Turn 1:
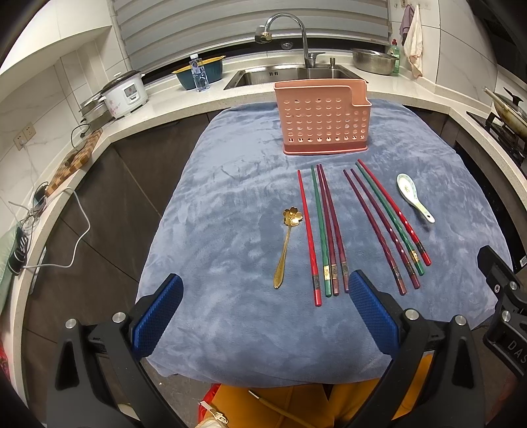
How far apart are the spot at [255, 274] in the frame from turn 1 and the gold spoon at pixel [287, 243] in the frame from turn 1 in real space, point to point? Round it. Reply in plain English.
About 6 centimeters, straight-line.
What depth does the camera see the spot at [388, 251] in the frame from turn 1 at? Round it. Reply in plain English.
Roughly 24 centimeters from the viewpoint.
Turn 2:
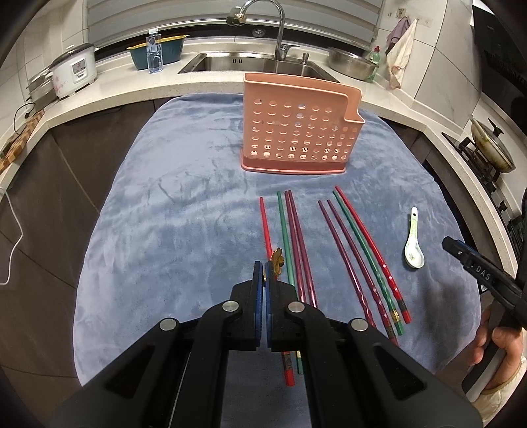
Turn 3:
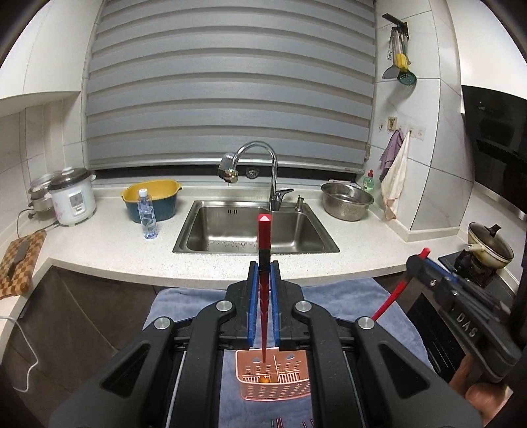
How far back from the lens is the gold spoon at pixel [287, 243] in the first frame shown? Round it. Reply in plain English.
The depth is 28 centimeters.
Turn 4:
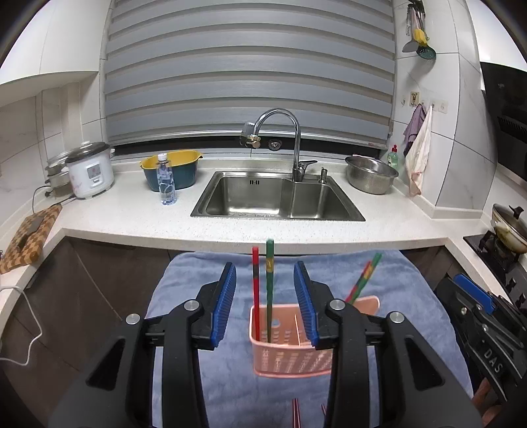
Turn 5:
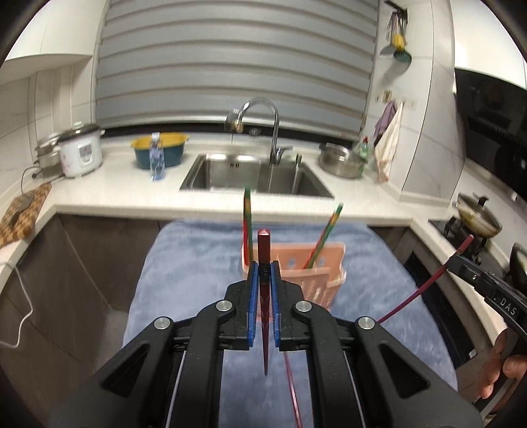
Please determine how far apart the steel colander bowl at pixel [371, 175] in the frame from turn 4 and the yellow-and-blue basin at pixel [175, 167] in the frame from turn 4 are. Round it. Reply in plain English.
Just about 80 centimeters.
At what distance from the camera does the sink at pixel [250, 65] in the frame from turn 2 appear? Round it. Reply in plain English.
Somewhere near 80 centimeters.
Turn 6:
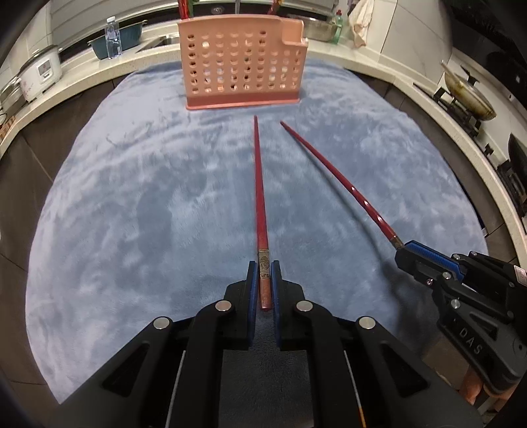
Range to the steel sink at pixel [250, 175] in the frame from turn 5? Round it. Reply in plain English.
The steel sink at pixel [250, 175] in the frame from turn 5 sits about 106 centimeters away.
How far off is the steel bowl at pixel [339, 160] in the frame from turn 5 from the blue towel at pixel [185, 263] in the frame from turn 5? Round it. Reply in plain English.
I'd say 81 centimeters.
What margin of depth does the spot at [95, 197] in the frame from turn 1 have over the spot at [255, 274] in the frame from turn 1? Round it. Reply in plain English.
Close to 37 centimeters.
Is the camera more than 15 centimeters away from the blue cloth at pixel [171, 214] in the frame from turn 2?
yes
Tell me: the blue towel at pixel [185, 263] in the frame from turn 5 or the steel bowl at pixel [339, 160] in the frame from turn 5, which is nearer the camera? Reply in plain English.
The blue towel is closer to the camera.
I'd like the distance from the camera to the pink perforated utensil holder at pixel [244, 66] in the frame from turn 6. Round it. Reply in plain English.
Depth: 22 centimeters.
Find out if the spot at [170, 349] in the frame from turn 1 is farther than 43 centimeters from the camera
no
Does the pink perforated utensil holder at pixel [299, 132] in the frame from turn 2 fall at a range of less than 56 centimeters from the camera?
yes
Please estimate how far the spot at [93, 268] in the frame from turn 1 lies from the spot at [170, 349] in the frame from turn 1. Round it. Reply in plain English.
Around 69 centimeters.
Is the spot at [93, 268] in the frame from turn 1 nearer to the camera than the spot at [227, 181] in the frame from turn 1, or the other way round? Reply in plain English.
The spot at [227, 181] in the frame from turn 1 sits closer.
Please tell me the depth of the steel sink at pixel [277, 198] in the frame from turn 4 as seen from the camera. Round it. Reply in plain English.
99 centimeters from the camera.
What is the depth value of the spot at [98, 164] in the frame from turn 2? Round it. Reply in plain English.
The camera is 60 centimeters from the spot at [98, 164] in the frame from turn 2.
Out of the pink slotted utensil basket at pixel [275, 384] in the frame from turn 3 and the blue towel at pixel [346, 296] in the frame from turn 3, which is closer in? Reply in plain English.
I'd say the pink slotted utensil basket.
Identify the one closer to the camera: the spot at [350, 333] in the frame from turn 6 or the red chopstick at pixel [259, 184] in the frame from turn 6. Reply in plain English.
It's the spot at [350, 333] in the frame from turn 6.
